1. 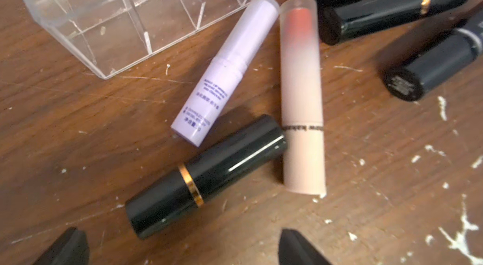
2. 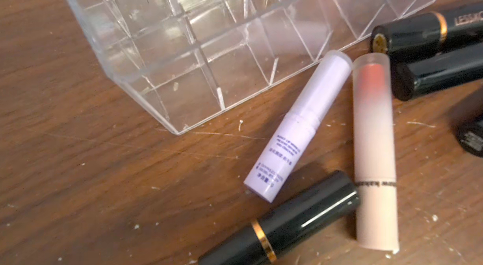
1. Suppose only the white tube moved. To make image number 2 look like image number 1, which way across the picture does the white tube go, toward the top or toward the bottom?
toward the top
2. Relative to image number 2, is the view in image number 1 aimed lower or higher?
lower
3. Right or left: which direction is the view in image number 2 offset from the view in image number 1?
left
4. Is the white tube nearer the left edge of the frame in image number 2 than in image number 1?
no
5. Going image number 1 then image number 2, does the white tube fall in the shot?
yes
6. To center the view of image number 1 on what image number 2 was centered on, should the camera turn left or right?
left
